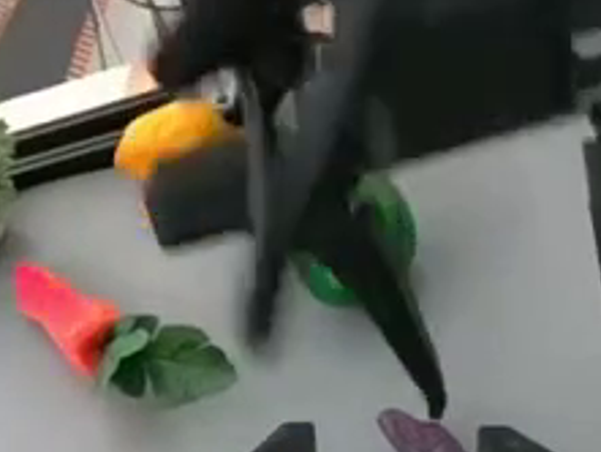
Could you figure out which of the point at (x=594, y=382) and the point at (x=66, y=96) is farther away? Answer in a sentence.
In this photo, of the point at (x=594, y=382) and the point at (x=66, y=96), the more distant one is the point at (x=66, y=96).
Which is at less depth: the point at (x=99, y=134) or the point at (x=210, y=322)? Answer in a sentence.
Looking at the point at (x=99, y=134) and the point at (x=210, y=322), what sits nearer the lens is the point at (x=210, y=322).
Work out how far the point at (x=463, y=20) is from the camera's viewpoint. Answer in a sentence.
Seen from the camera, the point at (x=463, y=20) lies at a depth of 191 mm.
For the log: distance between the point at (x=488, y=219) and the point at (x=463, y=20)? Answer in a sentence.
Measured point to point, the point at (x=488, y=219) and the point at (x=463, y=20) are 293 mm apart.
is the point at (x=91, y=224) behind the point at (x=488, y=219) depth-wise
yes
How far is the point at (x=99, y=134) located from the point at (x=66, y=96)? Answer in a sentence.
The distance separating the point at (x=99, y=134) and the point at (x=66, y=96) is roughly 94 mm.
